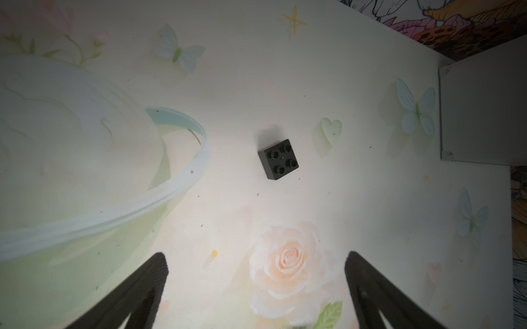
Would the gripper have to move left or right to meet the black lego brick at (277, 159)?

That's right.

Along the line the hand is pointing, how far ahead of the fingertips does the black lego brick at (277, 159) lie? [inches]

Estimated 4.4 inches.

